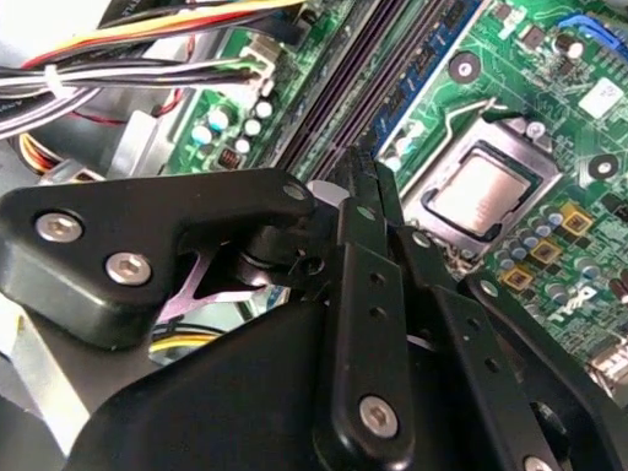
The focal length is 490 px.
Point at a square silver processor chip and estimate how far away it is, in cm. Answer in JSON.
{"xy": [483, 190], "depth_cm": 20.3}
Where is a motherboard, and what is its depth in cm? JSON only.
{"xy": [503, 59], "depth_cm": 18.0}
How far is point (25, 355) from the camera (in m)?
0.073
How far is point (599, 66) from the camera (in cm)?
18.0
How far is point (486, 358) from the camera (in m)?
0.088
